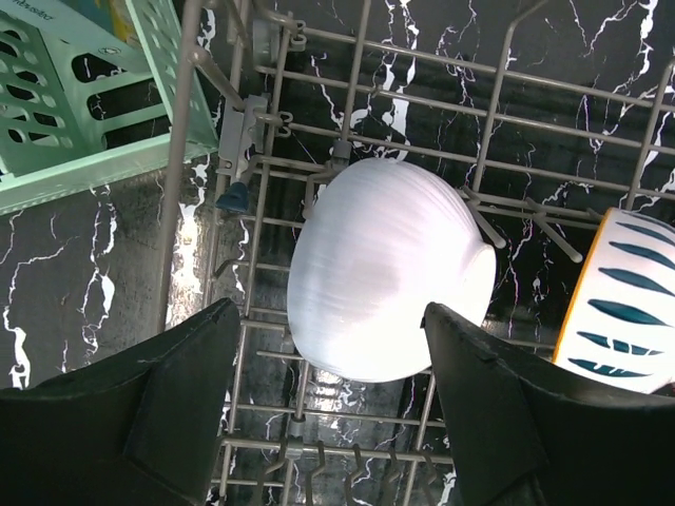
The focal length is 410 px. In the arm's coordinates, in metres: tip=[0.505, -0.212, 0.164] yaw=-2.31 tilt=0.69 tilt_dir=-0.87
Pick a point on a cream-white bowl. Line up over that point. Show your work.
Cream-white bowl: pixel (385, 278)
Spot straight below the gripper: (328, 292)
Error right in the picture ≈ 0.024 m
Error up in the picture ≈ 0.005 m
Picture right, in the arm's axes = (cos(yaw), sin(yaw)) = (cos(-2.31), sin(-2.31)) = (-0.674, -0.739)
Picture up, in the arm's axes = (-sin(yaw), cos(yaw)) = (0.739, -0.674)
Move = error right · picture right + error up · picture up = 0.024 · (-0.674, -0.739) + 0.005 · (0.739, -0.674) = (-0.012, -0.021) m
Target = tip + move = (0.505, -0.212) + (-0.012, -0.021) = (0.493, -0.233) m
Length of the move = √((-0.012)² + (-0.021)²) = 0.024 m
Lined up to begin with (within 0.02 m)? 0.024 ≥ 0.02, so no
